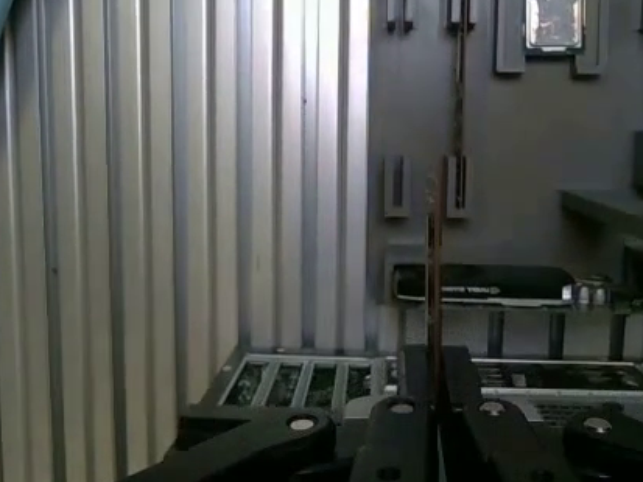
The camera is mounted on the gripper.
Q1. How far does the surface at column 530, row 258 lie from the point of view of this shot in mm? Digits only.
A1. 367

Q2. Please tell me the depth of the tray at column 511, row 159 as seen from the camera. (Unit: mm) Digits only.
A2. 357

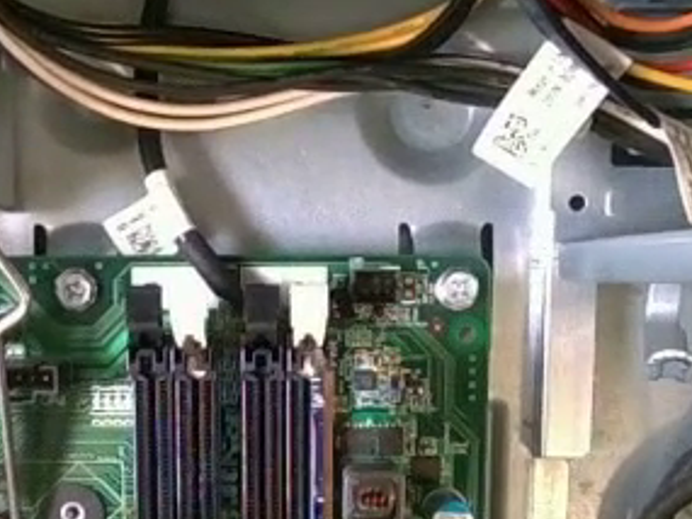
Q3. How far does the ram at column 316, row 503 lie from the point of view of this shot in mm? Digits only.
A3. 167

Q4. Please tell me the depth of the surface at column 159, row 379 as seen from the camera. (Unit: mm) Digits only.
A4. 168

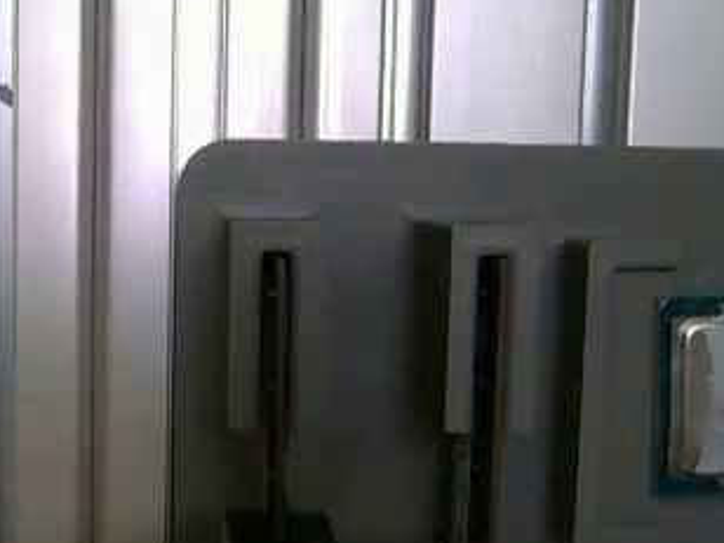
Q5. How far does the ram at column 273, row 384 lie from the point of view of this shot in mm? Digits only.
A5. 166

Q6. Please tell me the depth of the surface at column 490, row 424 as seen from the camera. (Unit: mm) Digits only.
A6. 160

